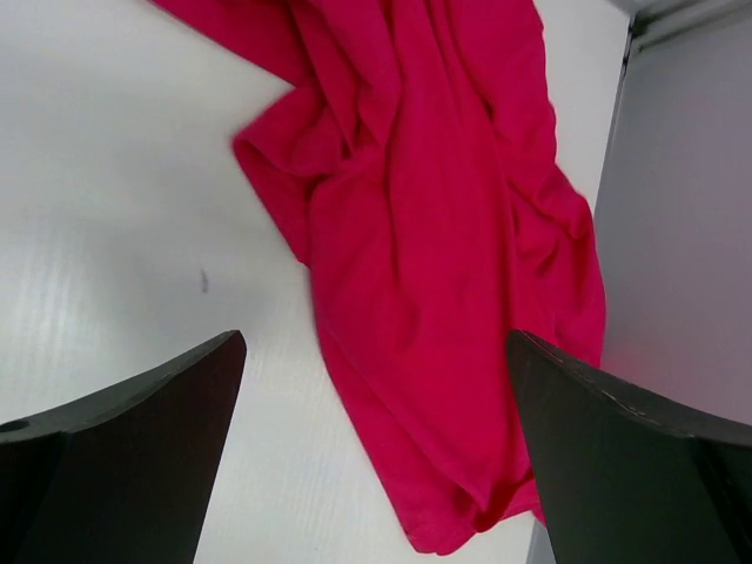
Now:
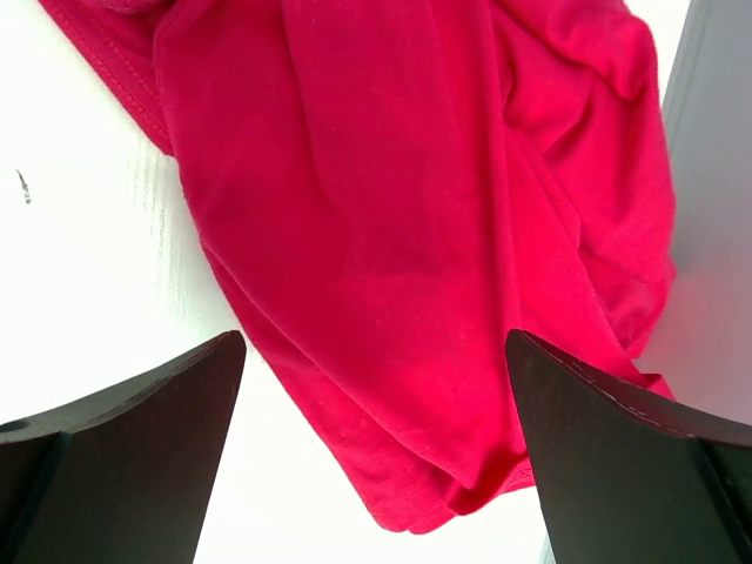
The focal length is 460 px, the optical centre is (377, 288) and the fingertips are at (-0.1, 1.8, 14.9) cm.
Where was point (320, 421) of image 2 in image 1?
[380, 460]
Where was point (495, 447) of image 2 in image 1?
[500, 479]
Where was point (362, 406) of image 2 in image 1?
[417, 441]
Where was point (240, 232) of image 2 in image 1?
[349, 318]
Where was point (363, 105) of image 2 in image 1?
[431, 235]
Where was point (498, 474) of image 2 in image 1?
[503, 500]
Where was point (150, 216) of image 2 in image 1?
[288, 309]
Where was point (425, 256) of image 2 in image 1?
[465, 333]
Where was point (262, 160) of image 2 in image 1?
[367, 269]
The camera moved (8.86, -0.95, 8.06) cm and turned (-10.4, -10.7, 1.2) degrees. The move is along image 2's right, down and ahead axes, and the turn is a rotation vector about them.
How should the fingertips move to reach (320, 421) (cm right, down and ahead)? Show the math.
Same point in image 1: (380, 460)
Lens distortion: small
Corrected for the turn = (380, 460) rotated by (10.4, 10.7, -1.2) degrees = (468, 371)
Parallax in x = 468 - 320 = 148 px
Pixels from centre = 468 - 377 = 91 px
Depth = (focal length · move right - pixels from centre · move ahead) / parallax = (460 · 8.86 - 91 · 8.06) / 148 = (4075.6 - 733.46) / 148 = 3342.14 / 148 = 22.6 cm
Right of the camera = (x - centre x) · depth / focal length = (320 - 377) · 22.6 / 460 = -2.8 cm
Down from the camera = (y - centre y) · depth / focal length = (421 - 288) · 22.6 / 460 = 6.5 cm
Offset = (right, down, depth) - fingertips = (-2.8, 6.5, 22.6) - (-0.1, 1.8, 14.9) = (-2.7, 4.7, 7.7) cm
Between the fingers? no
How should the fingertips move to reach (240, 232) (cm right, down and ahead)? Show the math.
Same point in image 1: (349, 318)
Lens distortion: small
Corrected for the turn = (349, 318) rotated by (10.4, 10.7, -1.2) degrees = (435, 234)
Parallax in x = 435 - 240 = 195 px
Pixels from centre = 435 - 377 = 58 px
Depth = (focal length · move right - pixels from centre · move ahead) / parallax = (460 · 8.86 - 58 · 8.06) / 195 = (4075.6 - 467.48) / 195 = 3608.12 / 195 = 18.5 cm
Right of the camera = (x - centre x) · depth / focal length = (240 - 377) · 18.5 / 460 = -5.5 cm
Down from the camera = (y - centre y) · depth / focal length = (232 - 288) · 18.5 / 460 = -2.3 cm
Offset = (right, down, depth) - fingertips = (-5.5, -2.3, 18.5) - (-0.1, 1.8, 14.9) = (-5.4, -4.1, 3.6) cm
Between the fingers? no
